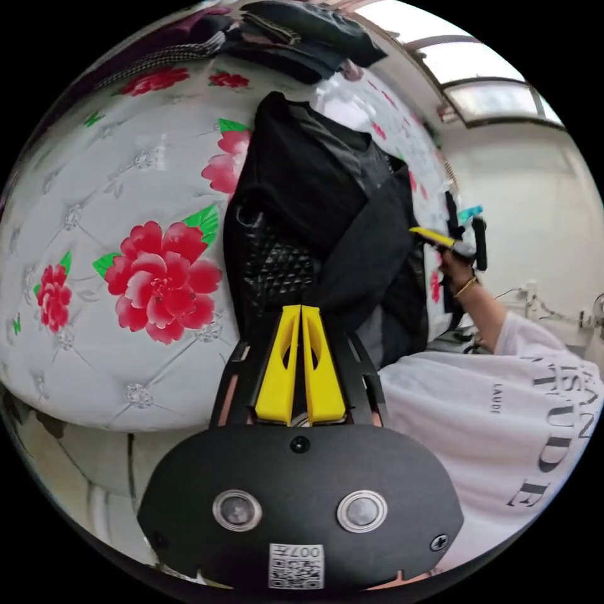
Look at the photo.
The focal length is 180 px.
Q1. depth from camera for the black long sleeve seen at (315, 207)
1. 190 millimeters
2. 380 millimeters
3. 95 millimeters
4. 47 millimeters
A1. 1

Q2. Camera distance of pixel (385, 364)?
1. 181 millimeters
2. 304 millimeters
3. 512 millimeters
A2. 2

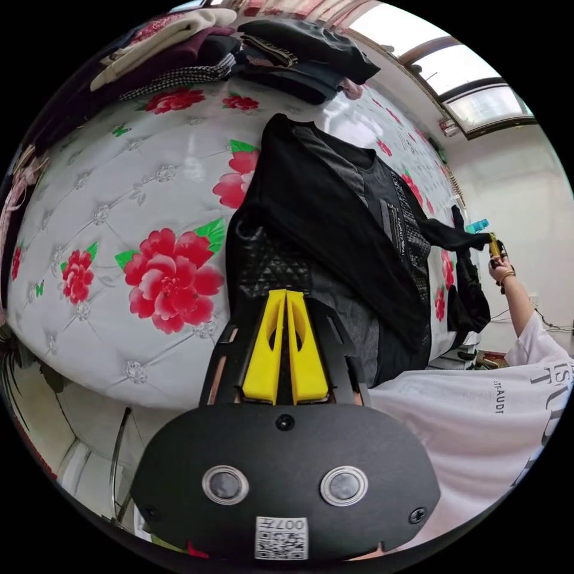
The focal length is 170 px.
Q3. depth from camera for the black long sleeve seen at (335, 233)
1. 51 millimeters
2. 432 millimeters
3. 104 millimeters
4. 212 millimeters
A3. 4

Q4. Camera distance of pixel (429, 338)?
1. 337 millimeters
2. 101 millimeters
3. 185 millimeters
A4. 1

